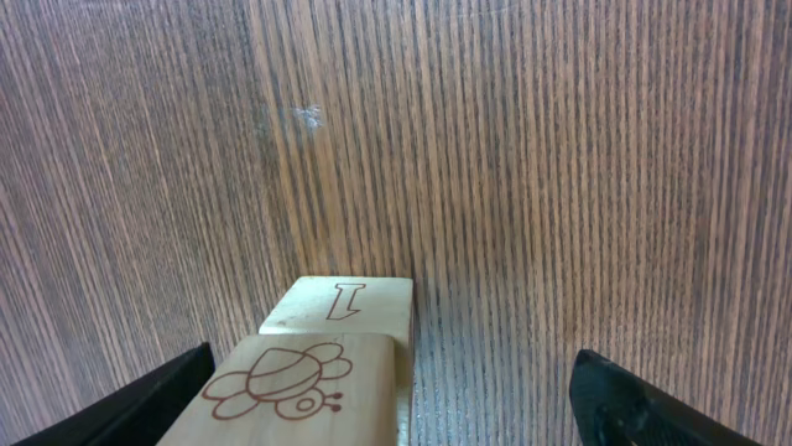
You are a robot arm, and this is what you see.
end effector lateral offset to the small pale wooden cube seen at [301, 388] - Left by 0.5 in.
